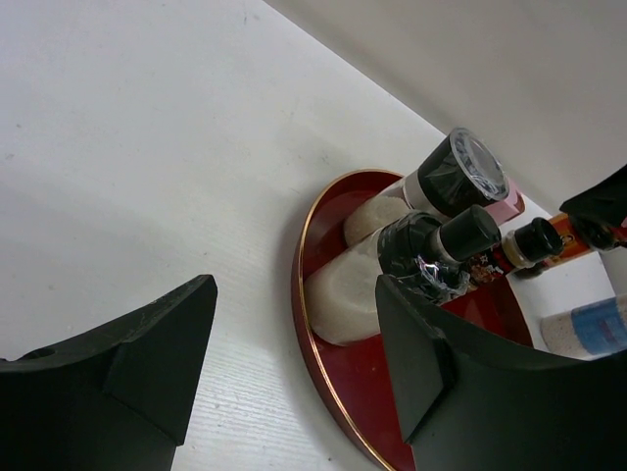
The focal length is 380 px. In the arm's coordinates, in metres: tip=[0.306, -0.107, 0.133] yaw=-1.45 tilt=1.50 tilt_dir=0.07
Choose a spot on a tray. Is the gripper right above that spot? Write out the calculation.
Tray: at (328, 377)
Where the gripper would land: (186, 362)
Gap right in the image ≈ 0.103 m
Gap up in the image ≈ 0.006 m (as if seen from straight overhead; perspective puts the point's pixel below the landing spot)
Image right, in the arm's axes = (cos(yaw), sin(yaw)) = (cos(-1.45), sin(-1.45)) = (0.121, -0.993)
Image up, in the arm's axes = (-sin(yaw), cos(yaw)) = (0.993, 0.121)
Move = gap right × image right + gap up × image up = 0.103 × (0.121, -0.993) + 0.006 × (0.993, 0.121) = (0.018, -0.102) m
Goal = tip + move = (0.306, -0.107) + (0.018, -0.102) = (0.324, -0.209) m
Distance to move = √(0.018² + (-0.102)²) = 0.104 m
Lined up (within 0.02 m)? 0.104 ≥ 0.02, so no
